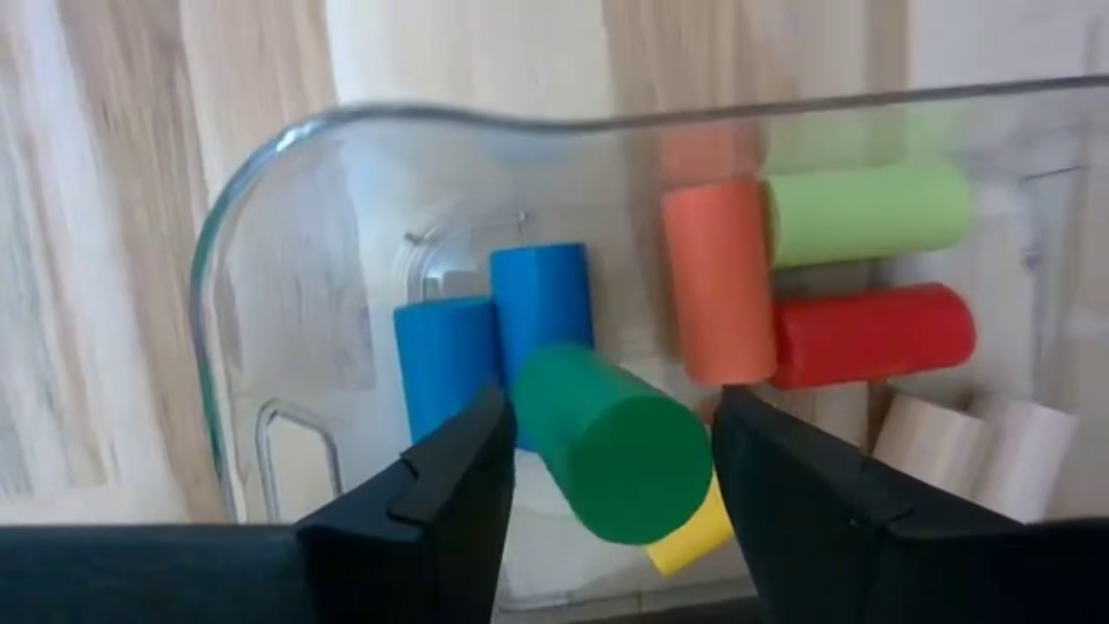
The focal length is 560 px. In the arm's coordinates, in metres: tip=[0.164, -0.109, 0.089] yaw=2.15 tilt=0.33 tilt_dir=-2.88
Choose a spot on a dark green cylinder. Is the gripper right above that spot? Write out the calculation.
Dark green cylinder: pixel (610, 441)
Going straight down, the gripper lands at: (611, 415)
Offset right in the picture ~ -0.001 m
Offset up in the picture ~ -0.003 m
Picture right, in the arm's axes = (cos(yaw), sin(yaw)) = (cos(2.15), sin(2.15)) = (-0.547, 0.837)
Picture up, in the arm's axes = (-sin(yaw), cos(yaw)) = (-0.837, -0.547)
Move = offset right * picture right + offset up * picture up = -0.001 * (-0.547, 0.837) + (-0.003) * (-0.837, -0.547) = (0.003, 0.001) m
Target = tip + move = (0.164, -0.109) + (0.003, 0.001) = (0.167, -0.108) m
Distance to move = sqrt(0.003**2 + 0.001**2) = 0.003 m
Lined up (within 0.02 m)? 0.003 < 0.02, so yes
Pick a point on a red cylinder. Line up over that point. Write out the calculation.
Red cylinder: pixel (867, 335)
Going straight down, the gripper lands at: (611, 415)
Offset right in the picture ~ 0.092 m
Offset up in the picture ~ 0.011 m
Picture right, in the arm's axes = (cos(yaw), sin(yaw)) = (cos(2.15), sin(2.15)) = (-0.547, 0.837)
Picture up, in the arm's axes = (-sin(yaw), cos(yaw)) = (-0.837, -0.547)
Move = offset right * picture right + offset up * picture up = 0.092 * (-0.547, 0.837) + 0.011 * (-0.837, -0.547) = (-0.060, 0.071) m
Target = tip + move = (0.164, -0.109) + (-0.060, 0.071) = (0.104, -0.038) m
Distance to move = sqrt((-0.060)**2 + 0.071**2) = 0.093 m
Lined up to begin with (within 0.02 m)? 0.093 >= 0.02, so no
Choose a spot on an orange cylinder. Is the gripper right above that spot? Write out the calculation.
Orange cylinder: pixel (718, 276)
Going straight down, the gripper lands at: (611, 415)
Offset right in the picture ~ 0.044 m
Offset up in the picture ~ 0.030 m
Picture right, in the arm's axes = (cos(yaw), sin(yaw)) = (cos(2.15), sin(2.15)) = (-0.547, 0.837)
Picture up, in the arm's axes = (-sin(yaw), cos(yaw)) = (-0.837, -0.547)
Move = offset right * picture right + offset up * picture up = 0.044 * (-0.547, 0.837) + 0.030 * (-0.837, -0.547) = (-0.049, 0.020) m
Target = tip + move = (0.164, -0.109) + (-0.049, 0.020) = (0.115, -0.089) m
Distance to move = sqrt((-0.049)**2 + 0.020**2) = 0.053 m
Lined up (within 0.02 m)? 0.053 >= 0.02, so no
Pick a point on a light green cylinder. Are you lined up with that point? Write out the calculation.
Light green cylinder: pixel (867, 212)
Going straight down, the gripper lands at: (611, 415)
Offset right in the picture ~ 0.092 m
Offset up in the picture ~ 0.049 m
Picture right, in the arm's axes = (cos(yaw), sin(yaw)) = (cos(2.15), sin(2.15)) = (-0.547, 0.837)
Picture up, in the arm's axes = (-sin(yaw), cos(yaw)) = (-0.837, -0.547)
Move = offset right * picture right + offset up * picture up = 0.092 * (-0.547, 0.837) + 0.049 * (-0.837, -0.547) = (-0.091, 0.050) m
Target = tip + move = (0.164, -0.109) + (-0.091, 0.050) = (0.073, -0.059) m
Distance to move = sqrt((-0.091)**2 + 0.050**2) = 0.104 m
Lined up (within 0.02 m)? 0.104 >= 0.02, so no
